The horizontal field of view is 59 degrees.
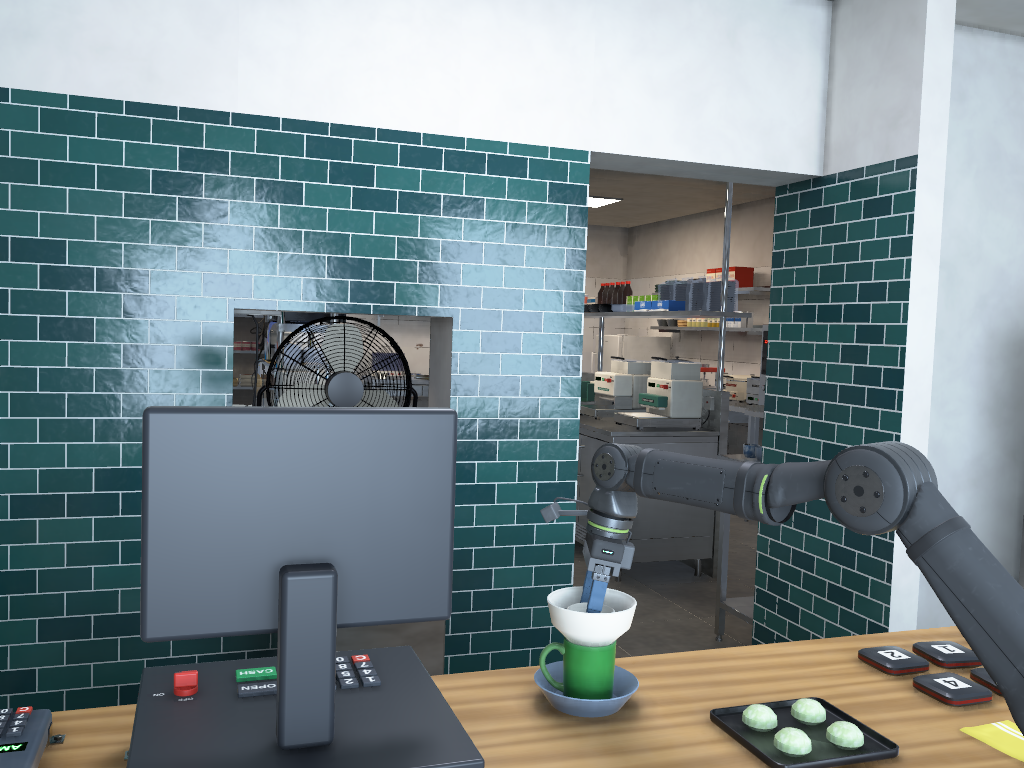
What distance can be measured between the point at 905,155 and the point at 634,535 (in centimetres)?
284.7

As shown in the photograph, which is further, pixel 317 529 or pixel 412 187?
pixel 412 187

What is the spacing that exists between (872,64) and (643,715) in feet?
8.961

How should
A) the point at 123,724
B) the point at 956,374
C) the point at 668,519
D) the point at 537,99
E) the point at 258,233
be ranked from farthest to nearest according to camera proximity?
the point at 668,519, the point at 956,374, the point at 537,99, the point at 258,233, the point at 123,724

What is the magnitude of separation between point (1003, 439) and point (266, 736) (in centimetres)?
373.6

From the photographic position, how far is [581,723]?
1299 mm

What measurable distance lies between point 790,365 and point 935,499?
2737 mm

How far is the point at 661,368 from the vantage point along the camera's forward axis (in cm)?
550.9

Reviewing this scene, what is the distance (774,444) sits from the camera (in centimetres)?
374.1

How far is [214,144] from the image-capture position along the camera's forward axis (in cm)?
274.6

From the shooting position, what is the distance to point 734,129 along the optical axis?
3.334m

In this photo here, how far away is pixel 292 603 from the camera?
0.951 metres

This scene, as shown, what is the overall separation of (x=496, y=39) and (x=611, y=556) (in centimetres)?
222.1

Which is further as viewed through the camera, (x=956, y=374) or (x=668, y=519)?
(x=668, y=519)

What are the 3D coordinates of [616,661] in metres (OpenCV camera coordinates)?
(0.180, 0.478, 1.550)

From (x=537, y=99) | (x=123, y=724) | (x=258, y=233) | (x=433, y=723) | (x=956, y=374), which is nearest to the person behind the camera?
(x=433, y=723)

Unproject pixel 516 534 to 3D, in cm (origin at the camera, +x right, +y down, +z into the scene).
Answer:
(1.6, 52.9, 315.8)

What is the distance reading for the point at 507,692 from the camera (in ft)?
4.596

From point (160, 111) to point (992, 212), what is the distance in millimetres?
3246

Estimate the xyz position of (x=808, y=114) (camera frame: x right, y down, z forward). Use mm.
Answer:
(1133, -1030, 3434)

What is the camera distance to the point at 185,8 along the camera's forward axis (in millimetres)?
2695

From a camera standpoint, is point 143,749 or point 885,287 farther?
point 885,287

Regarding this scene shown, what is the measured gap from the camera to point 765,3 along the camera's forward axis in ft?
10.960
